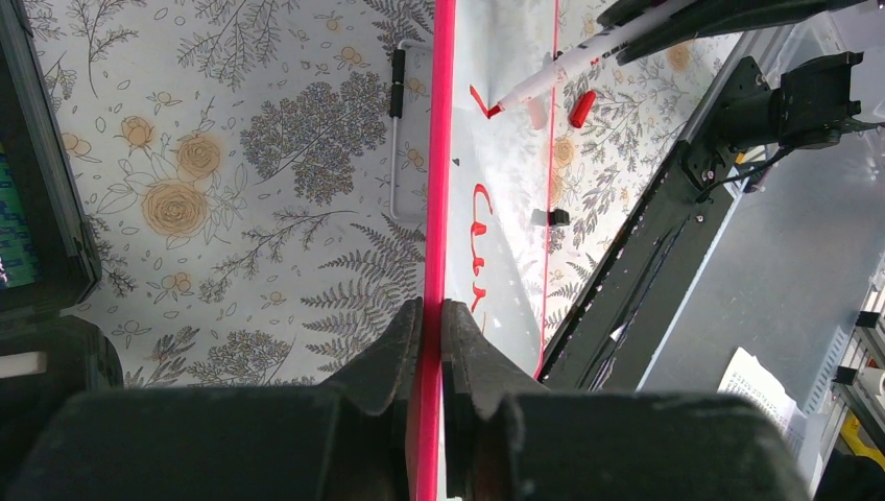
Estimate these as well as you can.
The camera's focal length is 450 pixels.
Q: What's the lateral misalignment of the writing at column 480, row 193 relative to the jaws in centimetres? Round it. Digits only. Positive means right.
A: +2
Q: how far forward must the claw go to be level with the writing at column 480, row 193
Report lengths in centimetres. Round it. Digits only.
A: 6
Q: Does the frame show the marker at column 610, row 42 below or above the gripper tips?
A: above
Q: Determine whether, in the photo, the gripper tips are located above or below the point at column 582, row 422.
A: above
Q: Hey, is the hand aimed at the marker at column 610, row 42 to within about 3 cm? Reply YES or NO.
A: NO
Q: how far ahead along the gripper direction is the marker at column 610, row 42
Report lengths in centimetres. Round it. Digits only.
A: 9
